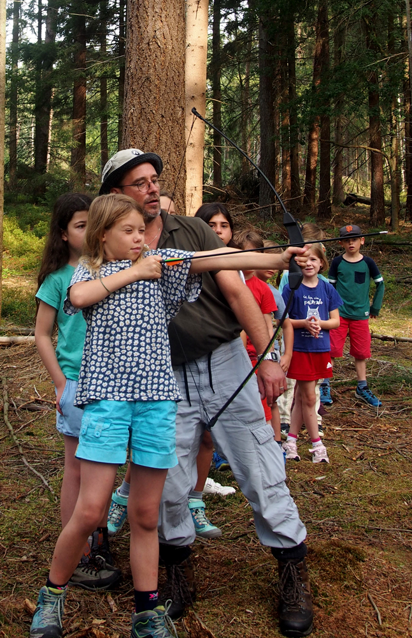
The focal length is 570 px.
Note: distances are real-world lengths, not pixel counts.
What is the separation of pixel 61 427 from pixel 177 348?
0.71 metres

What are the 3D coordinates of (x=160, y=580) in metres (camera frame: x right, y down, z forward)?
(-0.23, 1.30, 2.83)

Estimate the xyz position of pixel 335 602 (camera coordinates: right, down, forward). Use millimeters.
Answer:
(588, 1281, 2572)

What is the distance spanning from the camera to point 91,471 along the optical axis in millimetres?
2191

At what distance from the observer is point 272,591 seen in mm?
2676

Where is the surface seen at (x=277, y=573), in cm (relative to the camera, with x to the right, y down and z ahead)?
(35, 123, 275)

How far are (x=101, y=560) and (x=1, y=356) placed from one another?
4993 millimetres

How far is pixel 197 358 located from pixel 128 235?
27.2 inches

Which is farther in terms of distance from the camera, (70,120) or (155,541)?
(70,120)

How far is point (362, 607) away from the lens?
99.4 inches

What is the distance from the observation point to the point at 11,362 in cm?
724

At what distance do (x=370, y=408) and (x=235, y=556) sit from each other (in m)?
3.19

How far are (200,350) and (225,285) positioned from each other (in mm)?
327

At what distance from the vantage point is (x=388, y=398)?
20.1 feet

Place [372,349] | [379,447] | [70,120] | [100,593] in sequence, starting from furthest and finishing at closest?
[70,120]
[372,349]
[379,447]
[100,593]

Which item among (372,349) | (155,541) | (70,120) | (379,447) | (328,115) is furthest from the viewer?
(70,120)

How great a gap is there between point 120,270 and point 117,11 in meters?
18.4

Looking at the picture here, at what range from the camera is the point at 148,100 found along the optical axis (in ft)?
14.4

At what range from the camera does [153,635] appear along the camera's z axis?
7.36 ft

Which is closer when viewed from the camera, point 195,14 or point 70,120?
point 195,14

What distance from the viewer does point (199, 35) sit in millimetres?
5406

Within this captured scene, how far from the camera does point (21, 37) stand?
4231cm
